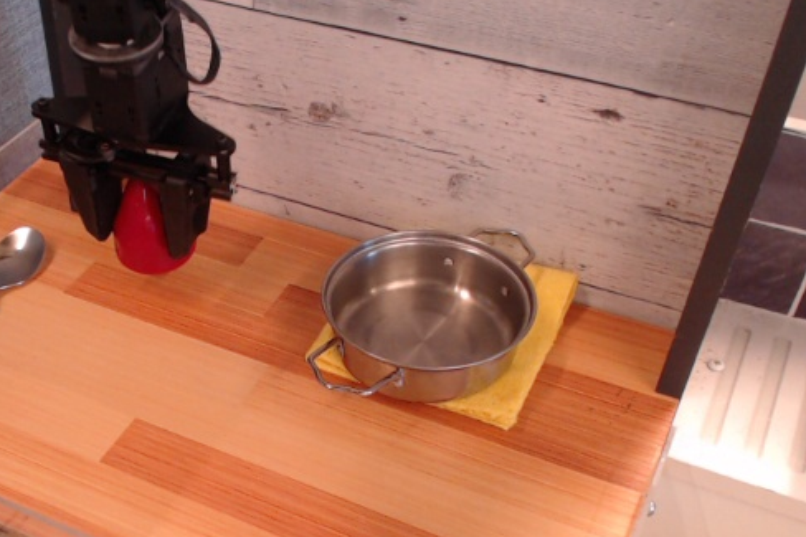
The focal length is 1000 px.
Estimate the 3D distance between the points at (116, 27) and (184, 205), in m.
0.085
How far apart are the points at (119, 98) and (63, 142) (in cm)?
5.2
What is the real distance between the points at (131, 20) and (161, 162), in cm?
7.5
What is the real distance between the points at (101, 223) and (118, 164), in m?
0.039
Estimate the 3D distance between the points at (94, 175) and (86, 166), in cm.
1.0
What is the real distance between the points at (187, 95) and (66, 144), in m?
0.062
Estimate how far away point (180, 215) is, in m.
0.470
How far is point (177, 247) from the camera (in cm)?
48.8
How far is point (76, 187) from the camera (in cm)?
48.4
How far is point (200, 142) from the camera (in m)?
0.449
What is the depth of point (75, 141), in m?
0.474
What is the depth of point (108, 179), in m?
0.498
